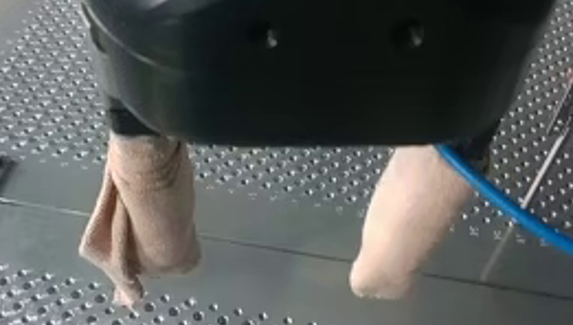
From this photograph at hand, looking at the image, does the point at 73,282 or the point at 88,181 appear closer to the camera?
the point at 73,282

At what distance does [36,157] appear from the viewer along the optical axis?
0.621 metres

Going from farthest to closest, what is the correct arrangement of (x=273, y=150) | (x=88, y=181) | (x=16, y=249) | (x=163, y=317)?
(x=273, y=150) > (x=88, y=181) > (x=16, y=249) > (x=163, y=317)

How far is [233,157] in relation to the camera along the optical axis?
64.2 cm

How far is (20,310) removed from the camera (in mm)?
506

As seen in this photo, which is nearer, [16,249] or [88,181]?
[16,249]

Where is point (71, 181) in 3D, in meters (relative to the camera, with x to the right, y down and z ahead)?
(-0.197, 0.017, 0.602)

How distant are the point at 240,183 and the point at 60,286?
18.7cm

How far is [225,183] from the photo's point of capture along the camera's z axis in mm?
617

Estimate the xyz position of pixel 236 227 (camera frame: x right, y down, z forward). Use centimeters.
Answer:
(-4.4, 5.7, 58.1)

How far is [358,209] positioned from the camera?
607mm

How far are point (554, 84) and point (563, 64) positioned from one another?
0.040 metres

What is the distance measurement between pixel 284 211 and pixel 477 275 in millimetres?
173

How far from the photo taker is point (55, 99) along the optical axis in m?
0.678

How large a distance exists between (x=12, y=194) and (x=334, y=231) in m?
0.291

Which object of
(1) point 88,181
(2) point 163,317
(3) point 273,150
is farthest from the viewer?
(3) point 273,150

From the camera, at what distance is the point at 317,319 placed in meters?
0.523

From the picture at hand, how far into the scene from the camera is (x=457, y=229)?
0.601m

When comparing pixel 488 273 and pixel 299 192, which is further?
pixel 299 192

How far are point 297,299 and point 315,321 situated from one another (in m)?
0.024

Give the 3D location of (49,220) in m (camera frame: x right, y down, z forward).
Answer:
(-0.207, 0.050, 0.569)

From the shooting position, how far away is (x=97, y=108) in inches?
26.50

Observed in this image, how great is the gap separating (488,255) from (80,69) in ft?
1.490
